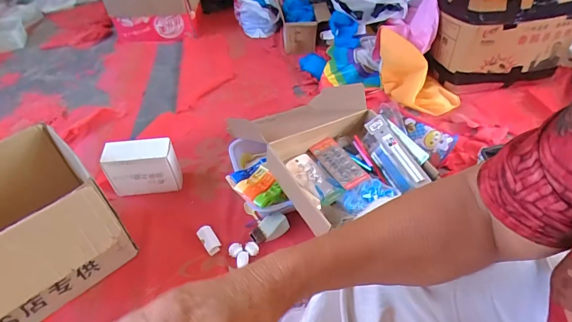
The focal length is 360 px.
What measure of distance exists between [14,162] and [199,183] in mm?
439

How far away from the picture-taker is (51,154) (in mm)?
843

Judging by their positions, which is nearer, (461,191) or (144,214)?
(461,191)

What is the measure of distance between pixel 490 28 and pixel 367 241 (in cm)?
114.1

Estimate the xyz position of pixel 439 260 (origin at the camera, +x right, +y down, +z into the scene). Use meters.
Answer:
(0.125, 0.081, 0.290)

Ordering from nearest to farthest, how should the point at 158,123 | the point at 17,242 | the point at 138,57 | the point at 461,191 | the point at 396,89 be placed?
the point at 461,191, the point at 17,242, the point at 158,123, the point at 396,89, the point at 138,57

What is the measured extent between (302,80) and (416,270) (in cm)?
114.1

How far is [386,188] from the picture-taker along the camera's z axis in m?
0.783

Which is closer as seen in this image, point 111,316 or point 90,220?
point 90,220

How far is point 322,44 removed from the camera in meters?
1.529

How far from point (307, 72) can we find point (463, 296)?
1.180 m

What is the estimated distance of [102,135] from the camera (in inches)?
45.67

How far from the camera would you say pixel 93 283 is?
0.802 m

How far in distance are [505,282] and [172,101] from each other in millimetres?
1291

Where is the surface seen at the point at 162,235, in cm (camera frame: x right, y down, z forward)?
(-31.8, 19.1, 91.1)

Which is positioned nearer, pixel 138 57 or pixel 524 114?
pixel 524 114

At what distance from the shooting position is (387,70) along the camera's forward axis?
1235 millimetres

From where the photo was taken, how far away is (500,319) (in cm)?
32.3

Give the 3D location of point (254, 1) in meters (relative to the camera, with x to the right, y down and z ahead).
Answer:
(-0.134, -0.682, 1.518)

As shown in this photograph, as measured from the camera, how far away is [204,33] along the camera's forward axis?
161.9 cm

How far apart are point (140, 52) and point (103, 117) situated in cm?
38.5

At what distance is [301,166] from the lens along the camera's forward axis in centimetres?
90.4

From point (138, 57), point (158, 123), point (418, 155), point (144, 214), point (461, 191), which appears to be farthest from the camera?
point (138, 57)
